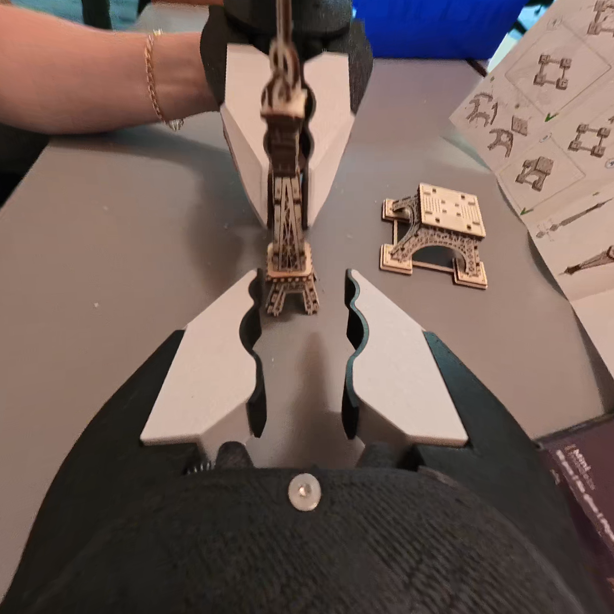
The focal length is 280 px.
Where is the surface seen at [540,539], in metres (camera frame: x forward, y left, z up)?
(0.050, -0.039, -0.039)

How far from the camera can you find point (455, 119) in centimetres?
32.4

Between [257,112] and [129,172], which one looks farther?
[129,172]

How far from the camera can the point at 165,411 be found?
0.068 meters

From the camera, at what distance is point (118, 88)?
0.237 meters

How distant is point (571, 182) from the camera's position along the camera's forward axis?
0.793ft

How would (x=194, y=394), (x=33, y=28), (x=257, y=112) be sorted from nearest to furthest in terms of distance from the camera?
(x=194, y=394) → (x=257, y=112) → (x=33, y=28)

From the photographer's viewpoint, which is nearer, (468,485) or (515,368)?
(468,485)

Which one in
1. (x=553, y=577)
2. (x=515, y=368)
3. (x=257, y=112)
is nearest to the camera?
(x=553, y=577)

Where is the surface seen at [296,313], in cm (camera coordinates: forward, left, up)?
(19.6, 0.7, -0.4)

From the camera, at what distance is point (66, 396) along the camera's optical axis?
0.156 metres

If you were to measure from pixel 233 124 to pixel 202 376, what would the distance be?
0.121 meters

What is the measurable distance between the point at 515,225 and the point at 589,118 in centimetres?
10.0

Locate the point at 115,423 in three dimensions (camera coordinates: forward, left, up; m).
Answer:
(0.065, 0.044, -0.026)

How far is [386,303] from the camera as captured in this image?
10.6 centimetres

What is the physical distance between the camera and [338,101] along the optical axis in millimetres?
141

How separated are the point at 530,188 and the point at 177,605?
358 mm

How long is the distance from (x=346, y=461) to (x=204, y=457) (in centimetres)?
10.7

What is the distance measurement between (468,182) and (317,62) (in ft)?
0.731

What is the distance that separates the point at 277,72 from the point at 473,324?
0.641 ft

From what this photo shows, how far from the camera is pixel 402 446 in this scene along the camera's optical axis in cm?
6.5

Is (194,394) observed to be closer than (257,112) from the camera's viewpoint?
Yes

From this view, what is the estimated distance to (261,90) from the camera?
0.138 m
